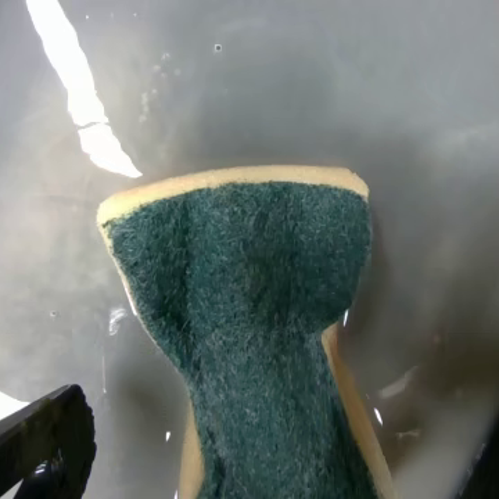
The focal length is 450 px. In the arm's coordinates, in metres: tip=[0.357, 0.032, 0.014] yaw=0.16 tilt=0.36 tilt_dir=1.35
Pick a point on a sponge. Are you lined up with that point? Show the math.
Sponge: pixel (240, 241)
Where the gripper would land: (312, 409)
Offset right in the picture ≈ -0.014 m
Offset up in the picture ≈ 0.036 m
Picture right, in the arm's axes = (cos(yaw), sin(yaw)) = (cos(0.16), sin(0.16)) = (0.987, 0.159)
Picture up, in the arm's axes = (-sin(yaw), cos(yaw)) = (-0.159, 0.987)
Move = offset right × picture right + offset up × picture up = -0.014 × (0.987, 0.159) + 0.036 × (-0.159, 0.987) = (-0.020, 0.033) m
Goal = tip + move = (0.357, 0.032) + (-0.020, 0.033) = (0.337, 0.065) m
Length of the move = √((-0.020)² + 0.033²) = 0.039 m
Lined up (within 0.02 m)? 0.039 ≥ 0.02, so no
